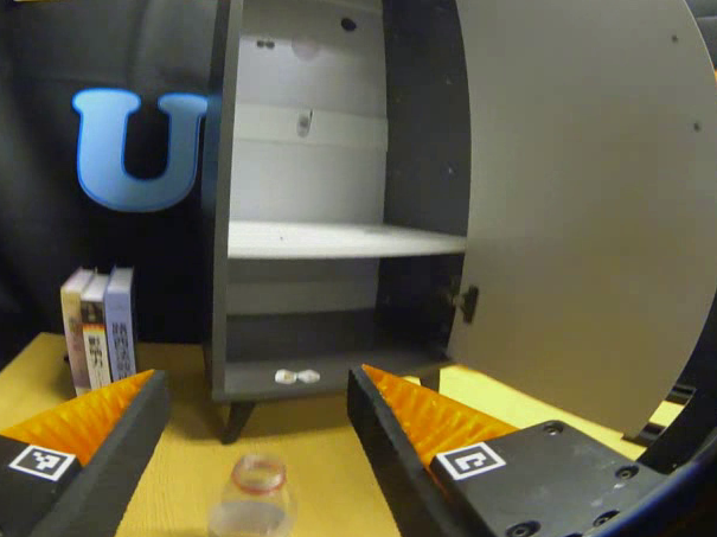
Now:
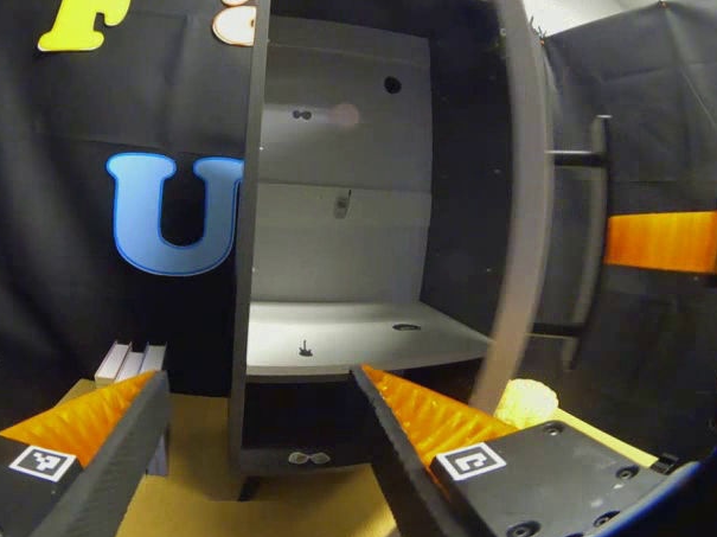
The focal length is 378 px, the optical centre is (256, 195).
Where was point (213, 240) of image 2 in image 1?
[177, 173]
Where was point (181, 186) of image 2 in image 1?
[145, 120]
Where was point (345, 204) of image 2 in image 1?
[307, 124]
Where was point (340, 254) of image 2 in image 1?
[304, 174]
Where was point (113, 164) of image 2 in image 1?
[79, 99]
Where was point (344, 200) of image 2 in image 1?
[306, 121]
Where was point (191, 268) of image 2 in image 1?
[154, 202]
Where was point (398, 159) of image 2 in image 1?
[355, 89]
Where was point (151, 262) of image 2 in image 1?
[113, 197]
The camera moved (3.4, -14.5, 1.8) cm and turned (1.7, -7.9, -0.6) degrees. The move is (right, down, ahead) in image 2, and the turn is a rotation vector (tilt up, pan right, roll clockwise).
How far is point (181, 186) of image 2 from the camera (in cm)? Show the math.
In image 1: (145, 120)
Lens distortion: too large to triangulate
Depth by eye ≈ 82.9 cm
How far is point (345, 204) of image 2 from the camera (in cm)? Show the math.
In image 1: (307, 124)
Lens distortion: too large to triangulate
Depth by eye ≈ 68.1 cm
